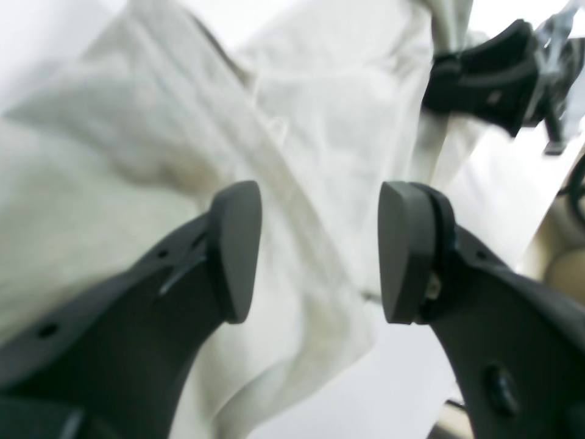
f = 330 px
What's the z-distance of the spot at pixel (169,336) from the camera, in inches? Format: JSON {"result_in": 3.0}
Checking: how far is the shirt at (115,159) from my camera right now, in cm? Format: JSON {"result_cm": 16.1}
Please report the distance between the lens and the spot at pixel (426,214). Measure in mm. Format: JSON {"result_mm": 85}
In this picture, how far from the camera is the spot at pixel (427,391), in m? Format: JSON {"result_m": 0.231}
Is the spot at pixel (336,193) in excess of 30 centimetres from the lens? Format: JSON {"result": false}
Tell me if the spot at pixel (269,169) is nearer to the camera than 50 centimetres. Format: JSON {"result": true}
